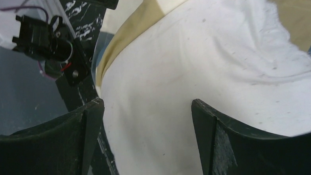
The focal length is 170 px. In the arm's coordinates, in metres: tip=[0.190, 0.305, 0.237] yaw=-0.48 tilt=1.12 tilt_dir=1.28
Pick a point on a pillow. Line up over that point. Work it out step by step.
Pillow: at (209, 64)
Going straight down, the gripper lands at: (157, 104)
Error right in the picture ≈ 0.053 m
Error up in the picture ≈ 0.032 m
Picture right, in the arm's axes = (cos(yaw), sin(yaw)) = (cos(-0.48), sin(-0.48)) = (0.887, -0.462)
Picture up, in the arm's axes = (-sin(yaw), cos(yaw)) = (0.462, 0.887)
Move = error right × picture right + error up × picture up = 0.053 × (0.887, -0.462) + 0.032 × (0.462, 0.887) = (0.062, 0.004) m
Target = tip + move = (0.190, 0.305) + (0.062, 0.004) = (0.252, 0.309) m
Distance to move = √(0.062² + 0.004²) = 0.062 m
Lined up to begin with (within 0.02 m)? 0.062 ≥ 0.02, so no
